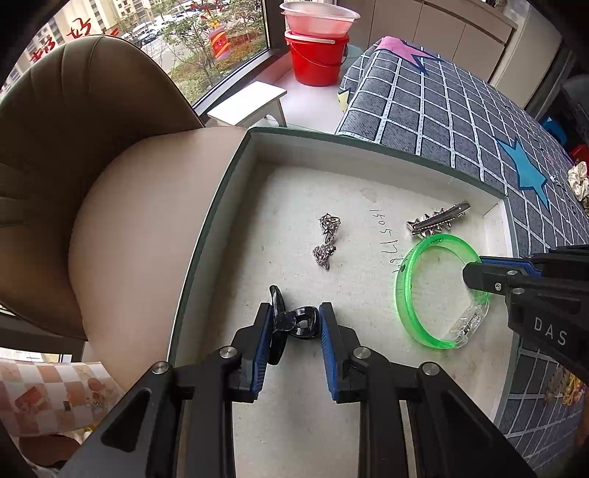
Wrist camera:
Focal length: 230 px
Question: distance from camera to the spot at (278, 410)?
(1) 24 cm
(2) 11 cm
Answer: (2) 11 cm

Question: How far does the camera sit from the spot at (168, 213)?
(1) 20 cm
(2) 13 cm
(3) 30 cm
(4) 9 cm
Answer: (3) 30 cm

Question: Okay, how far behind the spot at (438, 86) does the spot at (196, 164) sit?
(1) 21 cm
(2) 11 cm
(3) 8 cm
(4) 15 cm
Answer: (2) 11 cm

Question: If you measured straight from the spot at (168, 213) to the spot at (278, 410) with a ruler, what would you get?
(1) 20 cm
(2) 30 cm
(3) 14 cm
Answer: (2) 30 cm

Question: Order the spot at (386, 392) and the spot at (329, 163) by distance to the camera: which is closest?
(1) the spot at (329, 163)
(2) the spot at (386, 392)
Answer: (2) the spot at (386, 392)

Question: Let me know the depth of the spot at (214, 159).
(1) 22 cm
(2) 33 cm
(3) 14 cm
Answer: (2) 33 cm

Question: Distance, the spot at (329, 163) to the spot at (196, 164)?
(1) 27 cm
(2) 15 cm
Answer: (1) 27 cm

